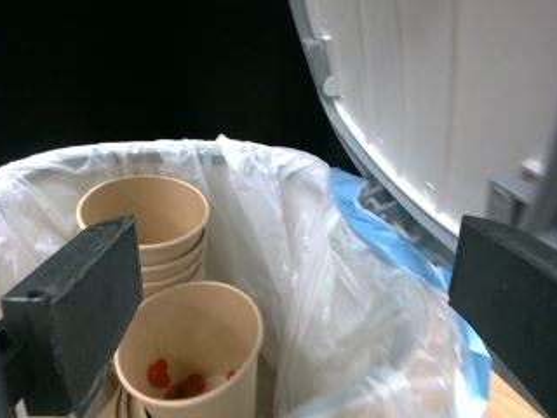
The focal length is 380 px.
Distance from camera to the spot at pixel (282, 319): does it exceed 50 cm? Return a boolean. false
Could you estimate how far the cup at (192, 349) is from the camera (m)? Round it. around 0.24 m
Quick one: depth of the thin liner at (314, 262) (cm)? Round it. around 23 cm
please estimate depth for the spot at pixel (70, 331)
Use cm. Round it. around 6 cm
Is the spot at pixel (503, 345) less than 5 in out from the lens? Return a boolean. true
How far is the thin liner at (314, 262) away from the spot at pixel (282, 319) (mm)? around 63 mm
